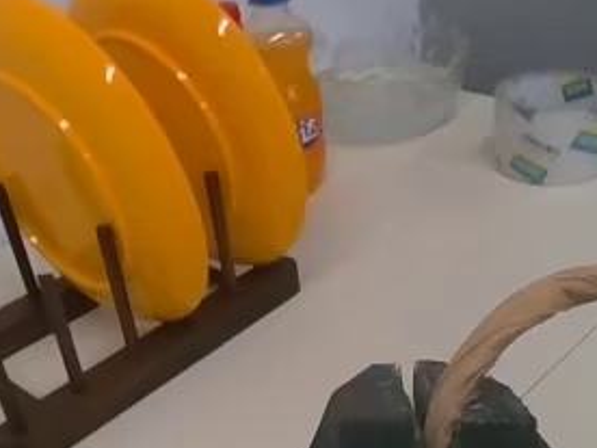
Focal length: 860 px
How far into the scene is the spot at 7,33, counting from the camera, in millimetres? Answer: In camera coordinates, the spot at 7,33 has a depth of 382 millimetres.
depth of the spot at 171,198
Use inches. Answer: The spot at 171,198 appears at a camera distance of 15.1 inches.
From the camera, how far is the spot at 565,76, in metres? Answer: Measured from the camera, the spot at 565,76 is 0.638 metres away.
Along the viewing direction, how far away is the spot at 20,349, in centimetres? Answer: Seen from the camera, the spot at 20,349 lies at a depth of 48.8 centimetres.
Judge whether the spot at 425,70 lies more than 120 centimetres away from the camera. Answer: no
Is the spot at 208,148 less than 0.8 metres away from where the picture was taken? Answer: yes
